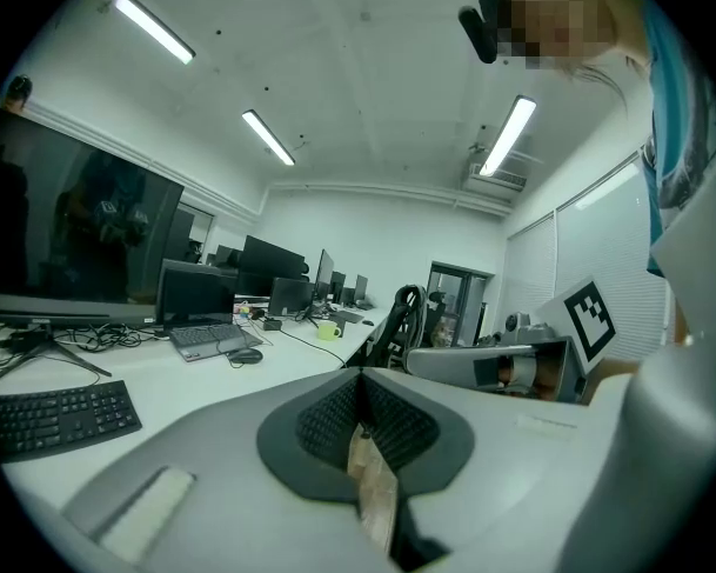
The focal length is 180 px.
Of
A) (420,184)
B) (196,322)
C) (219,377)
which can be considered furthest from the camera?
(420,184)

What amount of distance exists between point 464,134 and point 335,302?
296.7cm

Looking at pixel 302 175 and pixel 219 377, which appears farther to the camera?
pixel 302 175

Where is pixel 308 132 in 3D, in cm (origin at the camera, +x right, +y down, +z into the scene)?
(-82.5, -257.7, 234.8)

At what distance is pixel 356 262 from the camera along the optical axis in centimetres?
315.6

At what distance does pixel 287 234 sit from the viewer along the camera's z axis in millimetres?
3449

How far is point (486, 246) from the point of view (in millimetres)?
2713

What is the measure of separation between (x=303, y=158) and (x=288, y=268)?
3.009 meters

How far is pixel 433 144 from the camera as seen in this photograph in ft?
7.049

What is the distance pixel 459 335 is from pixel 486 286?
3.525ft

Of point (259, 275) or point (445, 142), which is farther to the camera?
point (445, 142)

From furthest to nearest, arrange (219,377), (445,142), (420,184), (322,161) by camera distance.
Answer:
1. (322,161)
2. (420,184)
3. (445,142)
4. (219,377)

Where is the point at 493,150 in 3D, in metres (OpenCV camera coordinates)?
(1.448, -1.461, 1.333)

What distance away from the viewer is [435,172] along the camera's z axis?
9.001 feet

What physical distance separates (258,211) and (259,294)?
132.52 inches

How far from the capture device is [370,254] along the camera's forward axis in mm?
3118

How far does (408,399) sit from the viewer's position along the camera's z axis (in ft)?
0.214

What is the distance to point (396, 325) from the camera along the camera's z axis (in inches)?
44.44

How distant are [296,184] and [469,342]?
4709mm

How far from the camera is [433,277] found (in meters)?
3.166

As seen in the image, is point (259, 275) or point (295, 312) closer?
point (259, 275)

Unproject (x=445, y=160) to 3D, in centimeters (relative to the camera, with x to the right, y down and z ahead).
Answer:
(144.5, -209.2, 240.5)

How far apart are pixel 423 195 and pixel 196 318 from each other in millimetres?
3333
